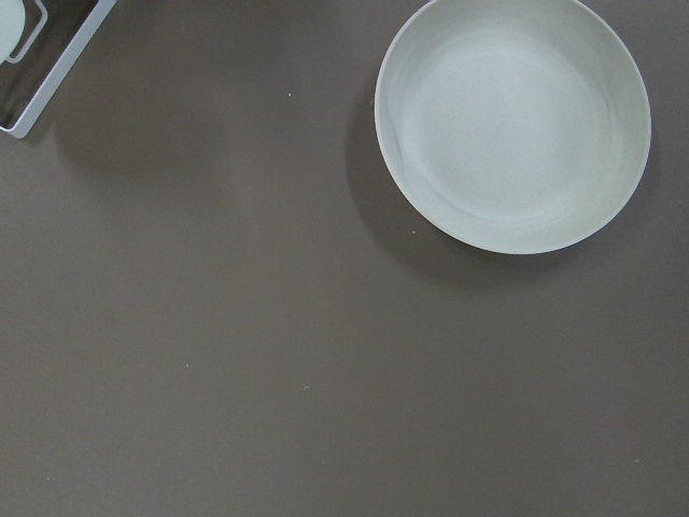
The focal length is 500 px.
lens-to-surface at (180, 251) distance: 0.345 metres
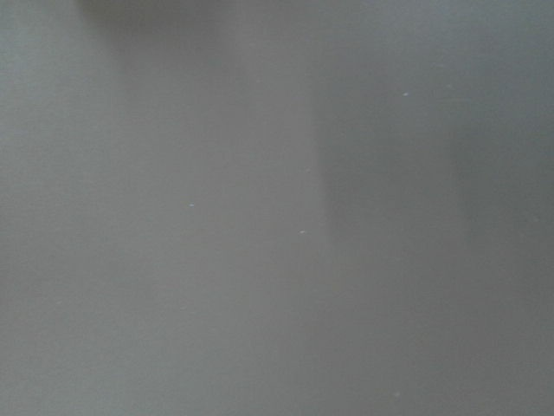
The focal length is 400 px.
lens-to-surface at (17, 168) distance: 0.289 metres
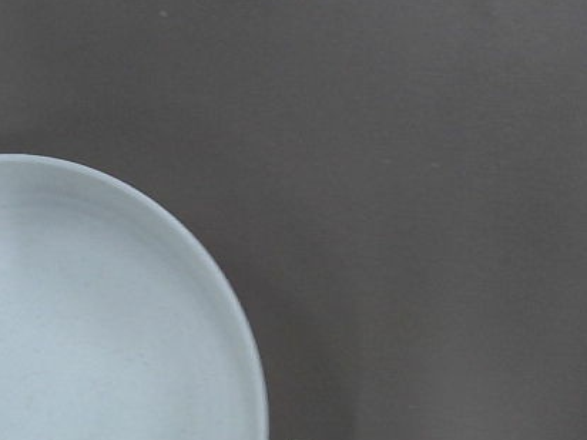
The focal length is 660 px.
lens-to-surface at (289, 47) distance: 0.268 metres
